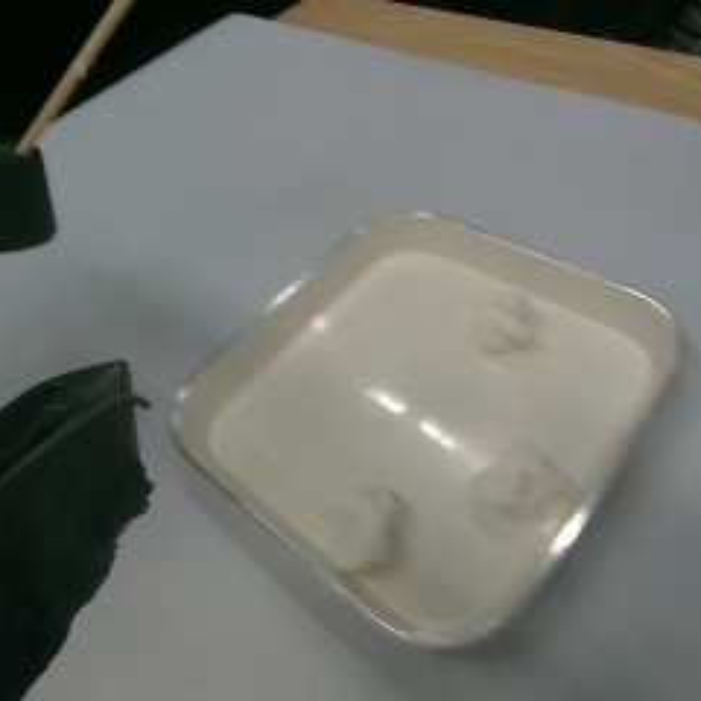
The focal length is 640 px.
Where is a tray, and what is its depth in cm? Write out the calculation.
Position in the image: (246, 363)
Opposite edges: (303, 557), (554, 257)
Apparent size = sqrt((554 - 303)^2 + (557 - 257)^2) = 391 px
Physical size: about 14.9 cm
Depth = focal length * physical size / apparent size = 640 * 14.9 / 391 = 24.4 cm
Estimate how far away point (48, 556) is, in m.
0.066
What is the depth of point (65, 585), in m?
0.068
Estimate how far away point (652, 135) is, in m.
0.323
